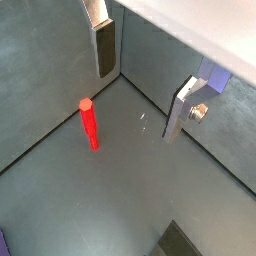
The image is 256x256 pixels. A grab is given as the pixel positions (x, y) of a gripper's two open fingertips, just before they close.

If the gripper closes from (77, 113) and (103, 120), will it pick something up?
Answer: Yes

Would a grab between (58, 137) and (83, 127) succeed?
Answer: No

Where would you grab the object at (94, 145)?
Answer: [[76, 124], [100, 116]]

